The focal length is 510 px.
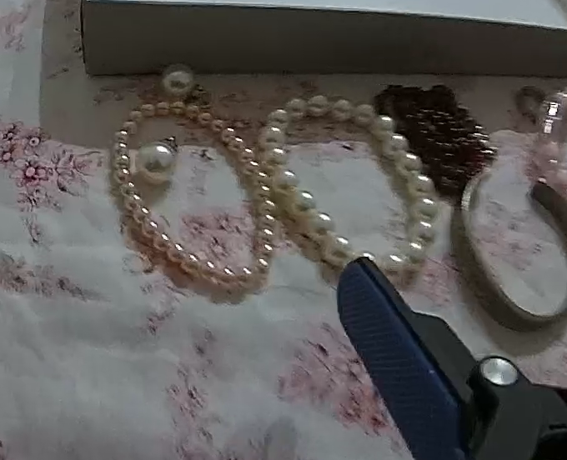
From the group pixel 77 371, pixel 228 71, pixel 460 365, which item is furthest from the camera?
pixel 228 71

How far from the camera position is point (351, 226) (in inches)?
6.82

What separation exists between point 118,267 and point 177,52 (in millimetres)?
83

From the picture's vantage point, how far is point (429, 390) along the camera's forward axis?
0.277 feet

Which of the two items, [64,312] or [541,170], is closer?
[64,312]

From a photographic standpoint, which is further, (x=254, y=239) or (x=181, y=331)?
(x=254, y=239)

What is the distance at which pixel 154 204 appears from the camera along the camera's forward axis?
0.518ft

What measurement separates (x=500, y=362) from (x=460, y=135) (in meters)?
0.14

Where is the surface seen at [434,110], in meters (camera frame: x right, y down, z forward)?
(0.065, -0.045, 0.204)

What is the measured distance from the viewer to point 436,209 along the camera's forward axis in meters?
0.18

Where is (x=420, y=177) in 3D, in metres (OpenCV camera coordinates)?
(0.051, -0.017, 0.184)

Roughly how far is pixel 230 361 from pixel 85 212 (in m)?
0.06

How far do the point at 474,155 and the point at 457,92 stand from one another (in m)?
0.04

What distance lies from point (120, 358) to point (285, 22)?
126mm

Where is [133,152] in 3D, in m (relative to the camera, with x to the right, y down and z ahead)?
(-0.050, -0.026, 0.165)

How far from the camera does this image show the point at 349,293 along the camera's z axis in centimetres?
11.9

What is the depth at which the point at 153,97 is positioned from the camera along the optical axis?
0.18 metres

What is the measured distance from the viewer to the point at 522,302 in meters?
0.18

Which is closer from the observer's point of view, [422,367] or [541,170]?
[422,367]

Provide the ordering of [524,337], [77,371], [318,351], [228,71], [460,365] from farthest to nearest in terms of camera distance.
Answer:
[228,71]
[524,337]
[318,351]
[77,371]
[460,365]

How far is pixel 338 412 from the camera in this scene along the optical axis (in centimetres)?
14.1

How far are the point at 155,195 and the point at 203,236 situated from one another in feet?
0.07

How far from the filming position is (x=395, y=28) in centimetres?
19.1
